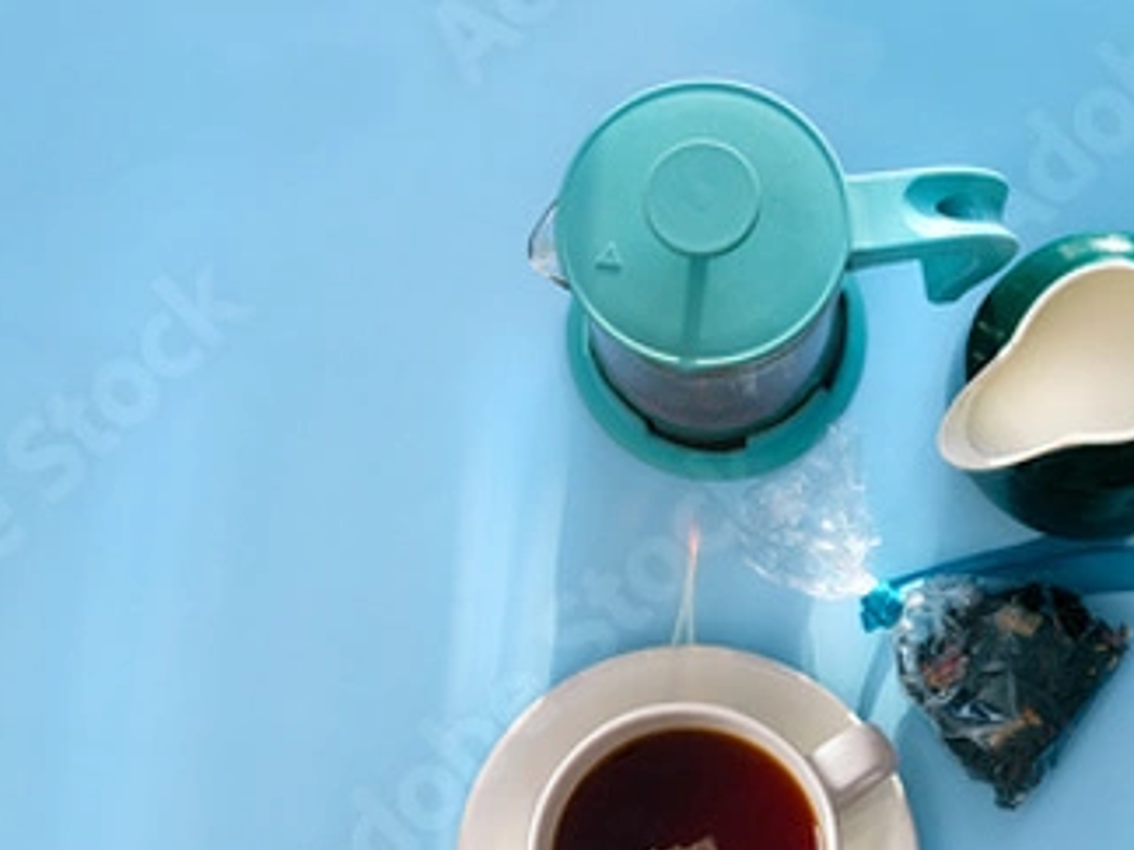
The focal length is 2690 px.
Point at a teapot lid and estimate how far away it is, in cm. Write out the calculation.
Pixel: (705, 225)
Edge pixels: (558, 246), (845, 204)
Apparent size = √((845 - 558)² + (246 - 204)²) = 290 px
Actual size ≈ 8.3 cm
Distance from the camera = focal length × actual size / apparent size = 2690 × 8.3 / 290 = 77.0 cm
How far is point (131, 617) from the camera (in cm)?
90.8
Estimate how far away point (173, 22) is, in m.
0.914
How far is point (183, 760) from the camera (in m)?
0.903
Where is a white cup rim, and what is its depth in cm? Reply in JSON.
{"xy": [610, 746], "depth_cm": 84.1}
